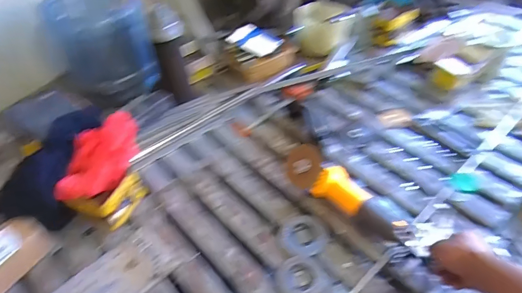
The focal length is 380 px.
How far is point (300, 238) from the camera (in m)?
0.779
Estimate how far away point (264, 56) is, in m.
1.117
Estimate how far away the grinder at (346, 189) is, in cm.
79.8
